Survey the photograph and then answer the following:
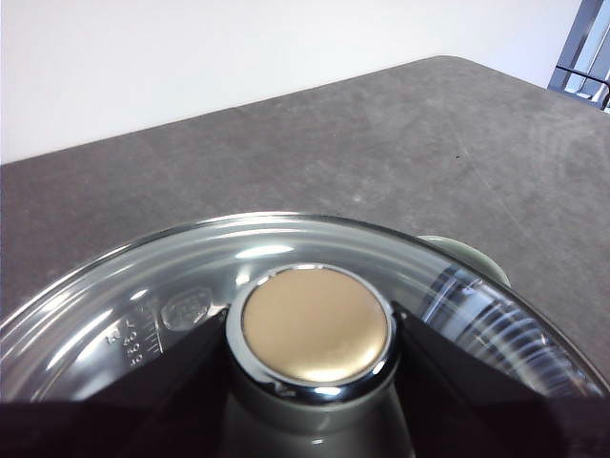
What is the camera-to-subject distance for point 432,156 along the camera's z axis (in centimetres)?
58.8

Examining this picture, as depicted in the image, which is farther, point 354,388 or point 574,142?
point 574,142

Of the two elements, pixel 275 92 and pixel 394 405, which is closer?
pixel 394 405

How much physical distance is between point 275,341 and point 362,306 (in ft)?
0.077

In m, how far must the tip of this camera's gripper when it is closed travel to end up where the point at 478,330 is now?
0.066

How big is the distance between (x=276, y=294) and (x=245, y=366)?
21mm

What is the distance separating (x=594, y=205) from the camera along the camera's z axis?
0.525 m

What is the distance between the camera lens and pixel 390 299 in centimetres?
17.2

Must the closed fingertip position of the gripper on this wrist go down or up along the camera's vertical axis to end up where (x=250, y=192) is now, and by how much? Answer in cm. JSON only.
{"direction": "up", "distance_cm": 6.9}

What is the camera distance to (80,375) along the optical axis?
148 millimetres

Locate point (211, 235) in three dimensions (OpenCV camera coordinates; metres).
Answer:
(-0.043, 0.002, 0.183)

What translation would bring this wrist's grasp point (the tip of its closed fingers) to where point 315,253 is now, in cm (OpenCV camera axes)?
(0.2, -1.7, 5.2)

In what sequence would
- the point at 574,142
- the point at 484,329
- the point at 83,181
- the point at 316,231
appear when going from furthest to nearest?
the point at 574,142 > the point at 83,181 > the point at 316,231 > the point at 484,329

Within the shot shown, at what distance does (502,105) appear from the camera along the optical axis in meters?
0.741

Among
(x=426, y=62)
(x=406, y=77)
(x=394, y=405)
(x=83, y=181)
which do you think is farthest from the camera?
(x=426, y=62)

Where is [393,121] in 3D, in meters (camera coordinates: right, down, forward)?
(0.124, -0.165, 0.663)

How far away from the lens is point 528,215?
1.637 ft

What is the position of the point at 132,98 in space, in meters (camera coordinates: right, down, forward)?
(-0.230, -0.168, 0.559)

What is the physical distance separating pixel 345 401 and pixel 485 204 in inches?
18.44

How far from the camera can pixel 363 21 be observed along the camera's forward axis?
0.738m

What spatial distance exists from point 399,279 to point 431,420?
3.38 inches

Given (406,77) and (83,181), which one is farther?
(406,77)

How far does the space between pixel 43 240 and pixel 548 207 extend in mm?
544

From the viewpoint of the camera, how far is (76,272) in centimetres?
16.0

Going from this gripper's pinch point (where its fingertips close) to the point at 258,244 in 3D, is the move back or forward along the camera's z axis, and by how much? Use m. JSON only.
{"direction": "forward", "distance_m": 0.053}

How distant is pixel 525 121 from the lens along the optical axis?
69.5 centimetres

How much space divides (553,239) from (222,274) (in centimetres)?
41.5
